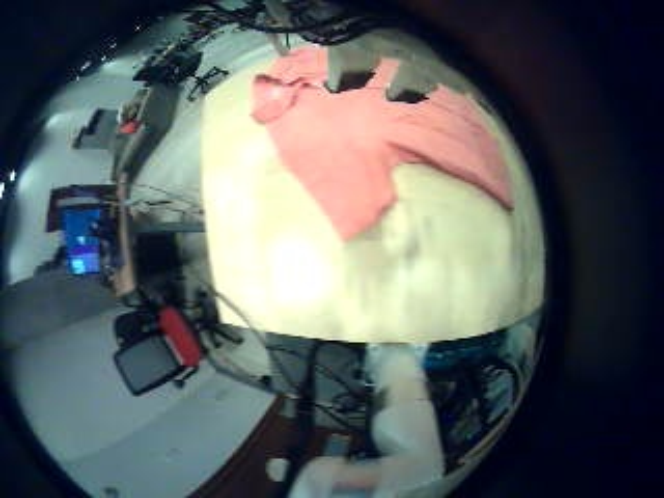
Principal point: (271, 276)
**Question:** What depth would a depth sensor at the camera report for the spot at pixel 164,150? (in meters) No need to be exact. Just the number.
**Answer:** 1.7

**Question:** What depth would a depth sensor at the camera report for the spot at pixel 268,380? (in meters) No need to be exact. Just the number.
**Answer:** 1.4

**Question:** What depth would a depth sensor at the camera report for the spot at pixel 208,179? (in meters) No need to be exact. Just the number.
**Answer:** 0.3

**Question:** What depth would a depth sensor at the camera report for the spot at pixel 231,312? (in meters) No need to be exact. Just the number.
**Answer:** 0.4

